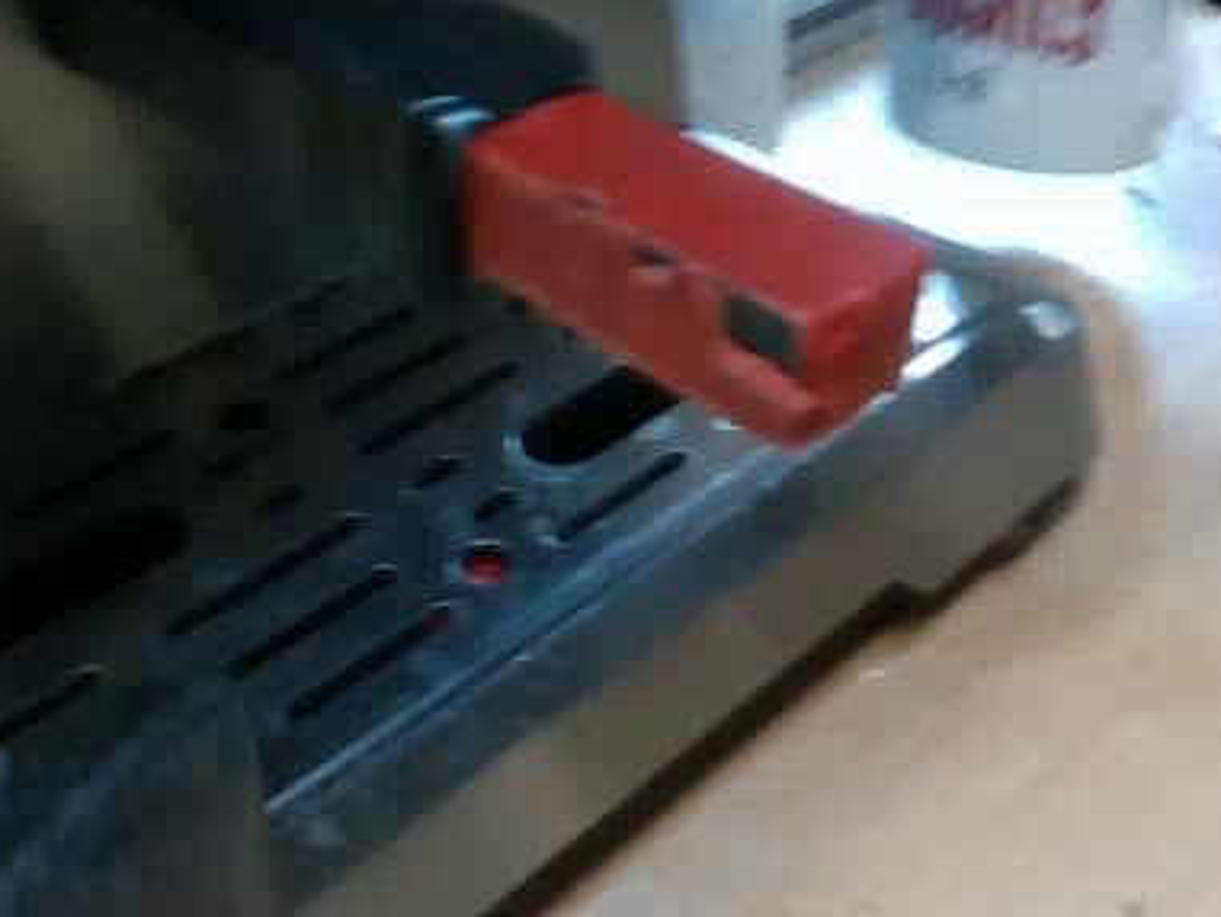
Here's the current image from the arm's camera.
> If the espresso machine located at [168, 200] stays put, which way does the red block located at [697, 264] go to reach it, right or left?
left
> Is the red block located at [697, 264] more than 1 cm wide from edge to edge?
yes
> When the red block located at [697, 264] is moved over to the espresso machine located at [168, 200], does it end up farther from the camera or closer to it?
farther
